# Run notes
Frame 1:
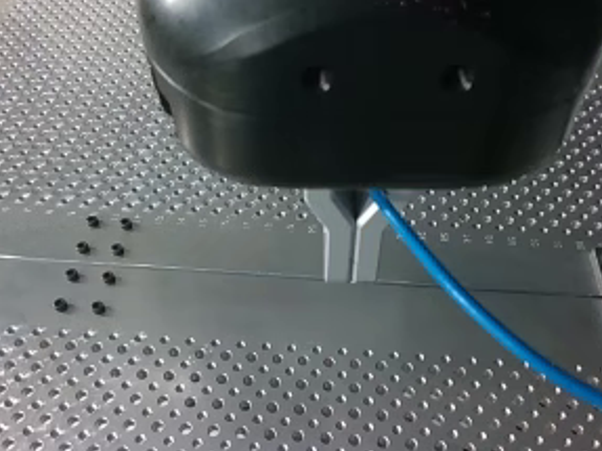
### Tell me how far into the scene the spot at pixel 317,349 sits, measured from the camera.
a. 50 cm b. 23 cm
a

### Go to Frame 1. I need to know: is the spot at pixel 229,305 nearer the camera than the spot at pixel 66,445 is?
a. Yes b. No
b

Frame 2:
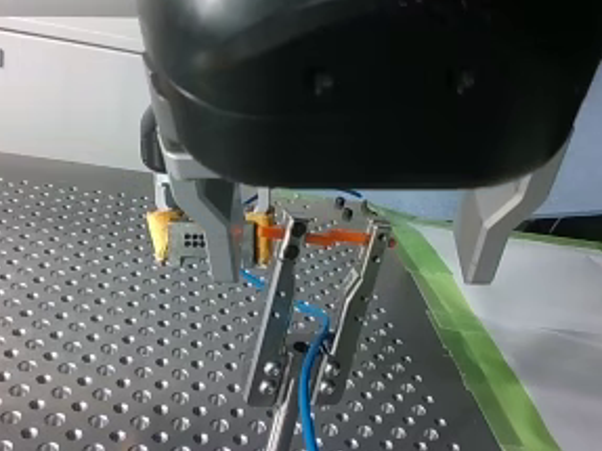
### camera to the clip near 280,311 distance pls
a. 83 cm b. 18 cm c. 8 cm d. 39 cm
b

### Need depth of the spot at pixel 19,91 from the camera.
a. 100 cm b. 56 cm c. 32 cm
a

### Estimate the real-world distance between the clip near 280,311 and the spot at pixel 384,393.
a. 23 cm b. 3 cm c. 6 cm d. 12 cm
a

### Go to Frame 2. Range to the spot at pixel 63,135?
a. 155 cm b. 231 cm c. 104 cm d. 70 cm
c

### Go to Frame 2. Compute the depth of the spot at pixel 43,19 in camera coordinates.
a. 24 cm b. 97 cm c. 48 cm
b

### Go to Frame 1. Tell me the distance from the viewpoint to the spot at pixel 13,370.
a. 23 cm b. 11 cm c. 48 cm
c

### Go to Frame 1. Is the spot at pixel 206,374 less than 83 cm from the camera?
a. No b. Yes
b

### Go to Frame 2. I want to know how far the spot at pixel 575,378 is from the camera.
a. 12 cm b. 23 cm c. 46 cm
c

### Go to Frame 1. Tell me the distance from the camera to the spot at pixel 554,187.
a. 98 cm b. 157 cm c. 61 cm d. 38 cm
c

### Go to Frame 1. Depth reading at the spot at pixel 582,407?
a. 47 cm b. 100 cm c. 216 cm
a

